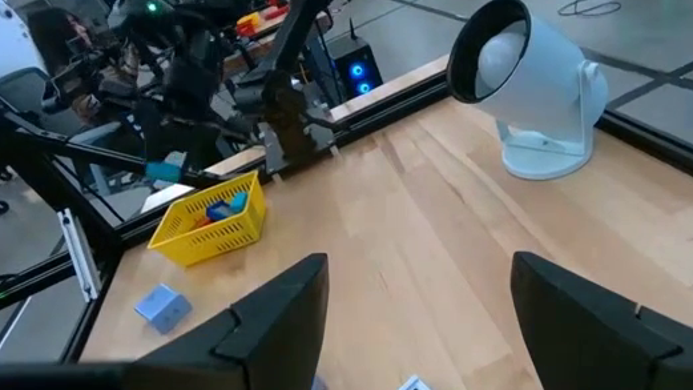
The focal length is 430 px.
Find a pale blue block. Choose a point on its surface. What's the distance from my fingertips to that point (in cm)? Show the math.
Where the fingertips would meet: at (426, 272), depth ~ 10.9 cm
Pale blue block: at (162, 308), depth ~ 51.0 cm
Forward = object depth - fingertip depth = 51.0 - 10.9 = 40.1 cm
Right of the fingertips ~ -27.4 cm
Down from the fingertips ~ 11.1 cm
Distance = sqrt(forward**2 + right**2 + down**2) = sqrt(40.1**2 + (-27.4)**2 + 11.1**2) = 49.8 cm
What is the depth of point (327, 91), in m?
2.487
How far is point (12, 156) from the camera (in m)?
0.616
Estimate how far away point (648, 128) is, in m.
0.459
